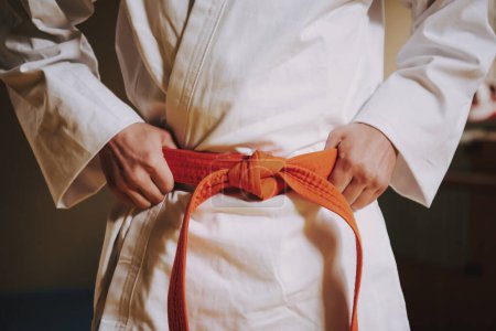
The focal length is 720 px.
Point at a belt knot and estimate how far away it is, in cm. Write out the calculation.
Location: (258, 174)
Endpoints: (227, 173), (283, 181)
Span in the image = sqrt((283 - 227)^2 + (181 - 173)^2) = 57 px
Physical span ≈ 7.0 cm
Depth = focal length * physical span / span in the image = 720 * 7.0 / 57 = 88.4 cm
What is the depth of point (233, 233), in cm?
91.2
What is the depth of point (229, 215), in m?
0.923
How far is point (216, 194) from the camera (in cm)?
92.4
